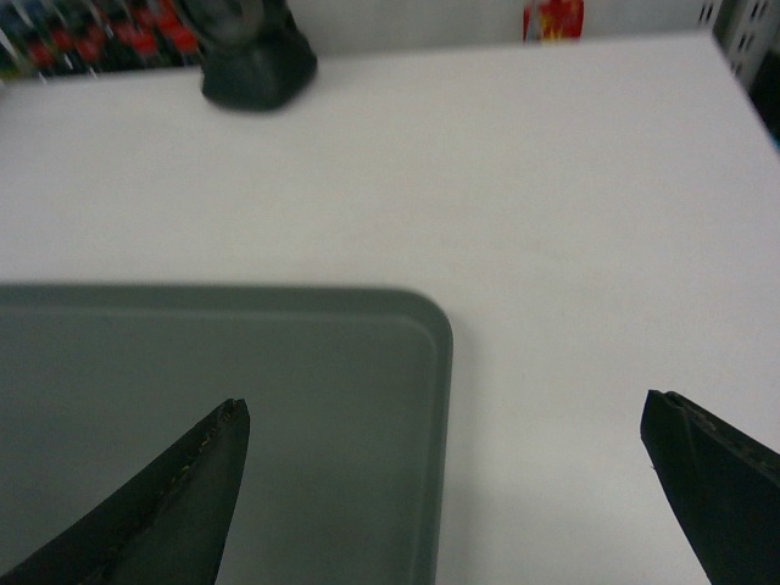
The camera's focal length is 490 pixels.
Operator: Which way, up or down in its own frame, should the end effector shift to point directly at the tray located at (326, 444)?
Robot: Down.
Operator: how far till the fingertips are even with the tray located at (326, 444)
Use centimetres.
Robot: ~8.8 cm.
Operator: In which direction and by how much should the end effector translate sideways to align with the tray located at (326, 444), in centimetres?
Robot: Left by 4.5 cm.
